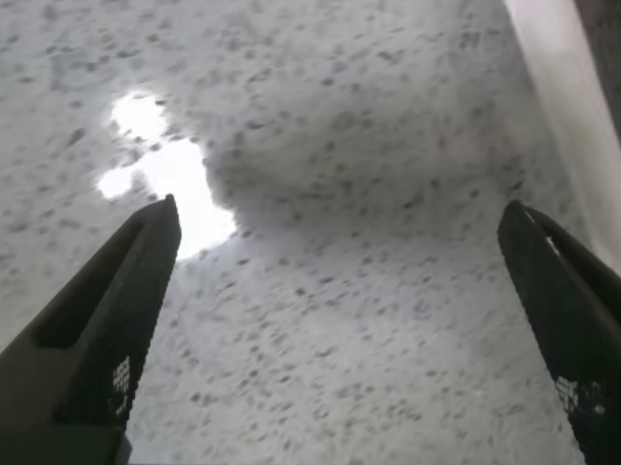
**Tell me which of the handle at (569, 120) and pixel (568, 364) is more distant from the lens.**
The handle at (569, 120).

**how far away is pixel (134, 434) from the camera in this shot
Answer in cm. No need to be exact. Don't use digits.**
Nineteen centimetres.

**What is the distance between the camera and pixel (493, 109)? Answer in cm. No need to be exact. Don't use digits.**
Fifteen centimetres.

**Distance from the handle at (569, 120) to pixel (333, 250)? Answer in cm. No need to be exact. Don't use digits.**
Nine centimetres.

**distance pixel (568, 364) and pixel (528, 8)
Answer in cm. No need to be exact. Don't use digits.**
Ten centimetres.

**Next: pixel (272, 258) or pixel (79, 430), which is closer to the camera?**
Pixel (79, 430).

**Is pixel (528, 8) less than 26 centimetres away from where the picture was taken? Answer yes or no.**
Yes.

